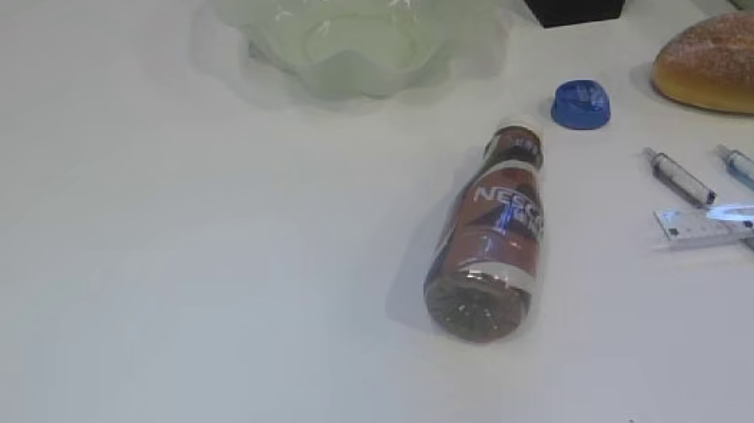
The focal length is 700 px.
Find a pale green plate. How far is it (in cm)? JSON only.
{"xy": [355, 25], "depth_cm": 59.4}
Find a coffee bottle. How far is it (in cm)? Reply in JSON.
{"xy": [490, 236], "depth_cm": 37.5}
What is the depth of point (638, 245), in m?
0.450
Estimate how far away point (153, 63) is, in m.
0.558
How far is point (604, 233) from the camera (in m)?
0.456
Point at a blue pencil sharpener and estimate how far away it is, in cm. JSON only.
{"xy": [580, 105], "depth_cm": 51.1}
